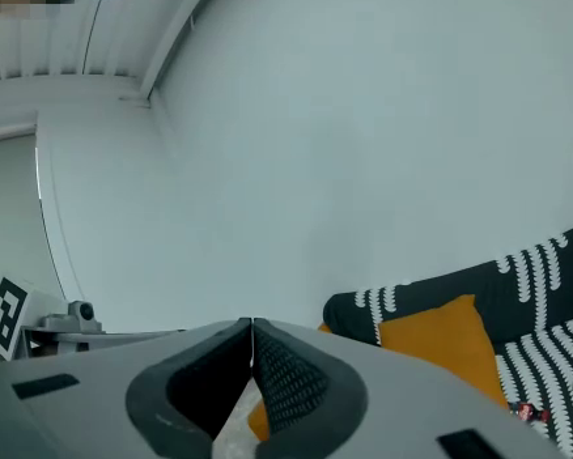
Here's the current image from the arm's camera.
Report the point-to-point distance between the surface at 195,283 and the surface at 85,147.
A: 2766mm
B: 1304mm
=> B
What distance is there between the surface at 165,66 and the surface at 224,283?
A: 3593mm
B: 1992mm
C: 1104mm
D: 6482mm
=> B
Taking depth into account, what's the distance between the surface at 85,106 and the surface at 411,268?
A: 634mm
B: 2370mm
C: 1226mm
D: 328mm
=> B
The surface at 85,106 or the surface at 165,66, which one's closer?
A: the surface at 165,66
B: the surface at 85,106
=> B
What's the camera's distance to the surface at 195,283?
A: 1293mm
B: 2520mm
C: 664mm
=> A
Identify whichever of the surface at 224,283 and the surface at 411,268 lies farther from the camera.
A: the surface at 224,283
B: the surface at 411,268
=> A
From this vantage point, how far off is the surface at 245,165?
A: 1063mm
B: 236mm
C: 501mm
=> A
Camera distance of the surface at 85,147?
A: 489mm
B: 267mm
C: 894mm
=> C
